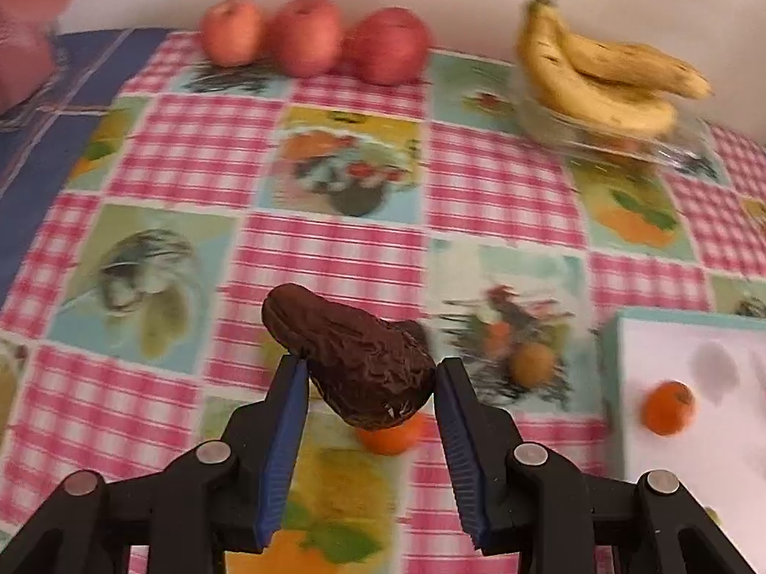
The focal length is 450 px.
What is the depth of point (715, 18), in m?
0.349
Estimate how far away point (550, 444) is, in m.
0.234
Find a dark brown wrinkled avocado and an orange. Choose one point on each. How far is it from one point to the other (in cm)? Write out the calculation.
Dark brown wrinkled avocado: at (372, 369), depth ~ 12.0 cm
Orange: at (670, 406), depth ~ 21.7 cm
Offset in the image plane ~ 19.4 cm
Depth offset = 21.7 - 12.0 = 9.7 cm
Straight-line distance = sqrt(offset in the image plane**2 + depth offset**2) = sqrt(19.4**2 + 9.7**2) = 21.7 cm
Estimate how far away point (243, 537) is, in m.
0.063
